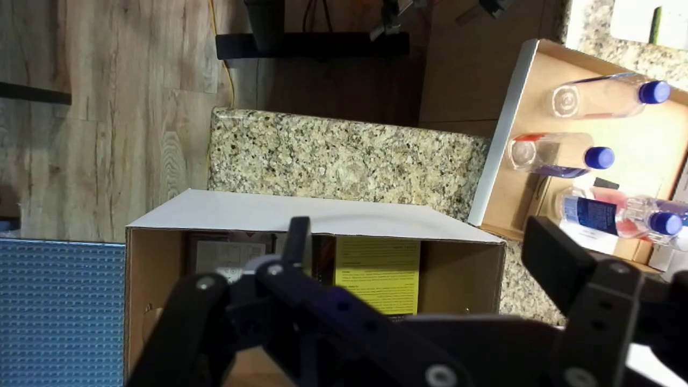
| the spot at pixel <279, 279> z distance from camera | 111 mm |
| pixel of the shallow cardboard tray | <500, 140> |
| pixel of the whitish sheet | <226, 258> |
